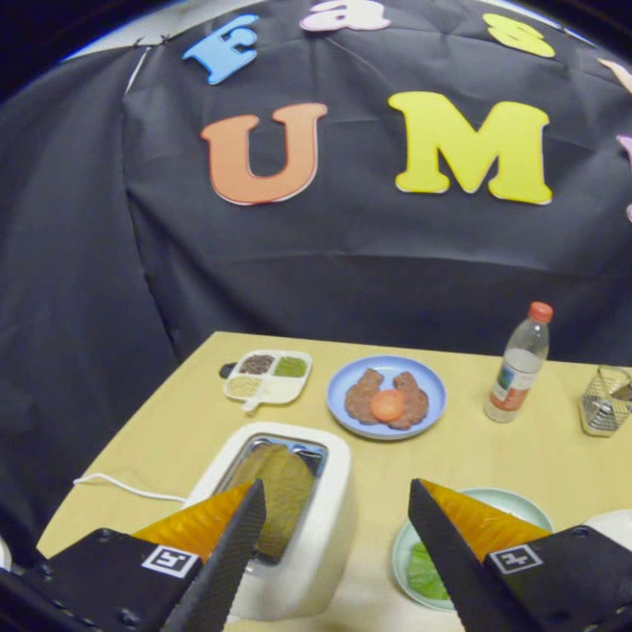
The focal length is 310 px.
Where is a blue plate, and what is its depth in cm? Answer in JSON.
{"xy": [390, 366], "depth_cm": 58.9}
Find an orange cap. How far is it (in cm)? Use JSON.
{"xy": [539, 310], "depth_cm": 34.8}
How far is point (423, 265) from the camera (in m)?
0.67
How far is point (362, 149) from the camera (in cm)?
53.2
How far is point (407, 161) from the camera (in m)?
0.53
